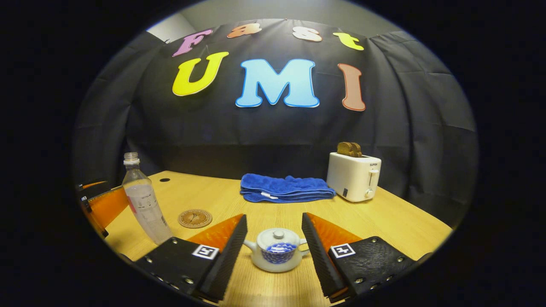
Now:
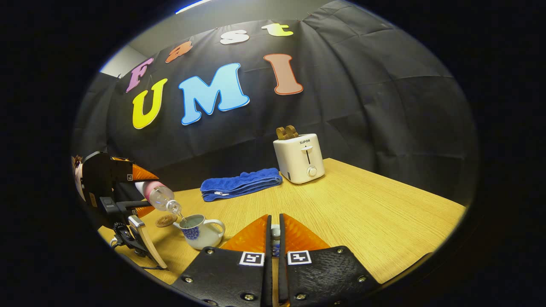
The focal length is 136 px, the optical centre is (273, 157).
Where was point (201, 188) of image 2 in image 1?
[242, 183]
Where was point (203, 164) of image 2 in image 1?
[246, 156]
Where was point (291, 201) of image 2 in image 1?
[352, 219]
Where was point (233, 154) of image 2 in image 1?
[284, 154]
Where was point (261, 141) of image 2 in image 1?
[316, 149]
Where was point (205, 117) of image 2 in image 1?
[265, 105]
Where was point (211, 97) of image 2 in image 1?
[278, 87]
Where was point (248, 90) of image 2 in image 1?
[317, 92]
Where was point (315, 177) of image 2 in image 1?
[367, 198]
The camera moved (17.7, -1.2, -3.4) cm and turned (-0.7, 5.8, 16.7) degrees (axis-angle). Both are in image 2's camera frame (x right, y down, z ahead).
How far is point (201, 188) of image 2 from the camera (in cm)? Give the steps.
Match in image 1: (242, 183)
Lens distortion: too large to triangulate
Estimated depth ≈ 51.5 cm
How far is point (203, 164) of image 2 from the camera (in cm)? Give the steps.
Match in image 1: (246, 156)
Lens distortion: too large to triangulate
Estimated depth ≈ 63.3 cm
